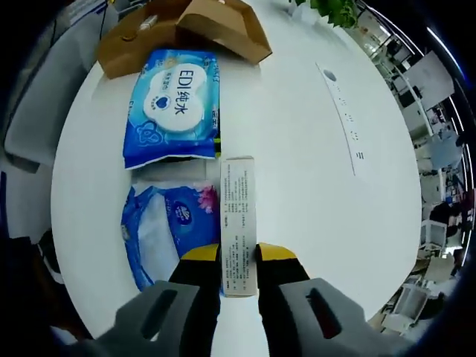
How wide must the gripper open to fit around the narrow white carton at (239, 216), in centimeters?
about 3 centimeters
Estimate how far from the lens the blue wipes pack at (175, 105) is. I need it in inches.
about 6 inches
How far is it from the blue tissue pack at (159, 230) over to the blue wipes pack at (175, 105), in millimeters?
about 133 millimeters
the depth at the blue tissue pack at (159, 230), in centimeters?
about 11 centimeters
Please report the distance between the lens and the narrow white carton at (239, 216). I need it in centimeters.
about 12 centimeters
